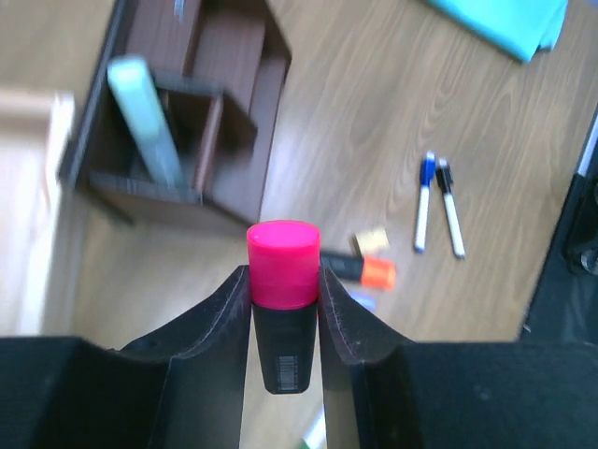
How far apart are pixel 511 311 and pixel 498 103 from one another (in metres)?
0.250

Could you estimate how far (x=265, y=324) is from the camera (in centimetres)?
13.6

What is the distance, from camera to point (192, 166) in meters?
0.308

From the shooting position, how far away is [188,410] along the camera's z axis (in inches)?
2.37

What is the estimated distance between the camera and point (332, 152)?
1.306 feet

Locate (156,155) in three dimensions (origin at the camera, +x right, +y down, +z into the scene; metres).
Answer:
(-0.105, -0.053, 0.264)

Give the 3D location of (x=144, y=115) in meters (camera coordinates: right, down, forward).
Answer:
(-0.103, -0.075, 0.239)

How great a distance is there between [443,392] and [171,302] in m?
0.345

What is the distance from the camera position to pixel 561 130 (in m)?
0.456

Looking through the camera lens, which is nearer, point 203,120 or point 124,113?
point 124,113

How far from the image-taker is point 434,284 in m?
0.391

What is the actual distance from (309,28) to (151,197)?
0.982 feet

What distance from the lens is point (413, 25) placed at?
1.461 ft

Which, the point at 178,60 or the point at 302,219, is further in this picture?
the point at 302,219

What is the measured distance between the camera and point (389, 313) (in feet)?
1.239

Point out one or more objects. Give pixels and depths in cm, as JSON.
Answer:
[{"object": "pale green-capped pen", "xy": [145, 117], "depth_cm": 24.0}, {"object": "chunky black highlighter", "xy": [283, 355], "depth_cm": 14.3}]

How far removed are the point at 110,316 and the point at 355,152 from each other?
294 millimetres

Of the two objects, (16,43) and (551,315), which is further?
(551,315)
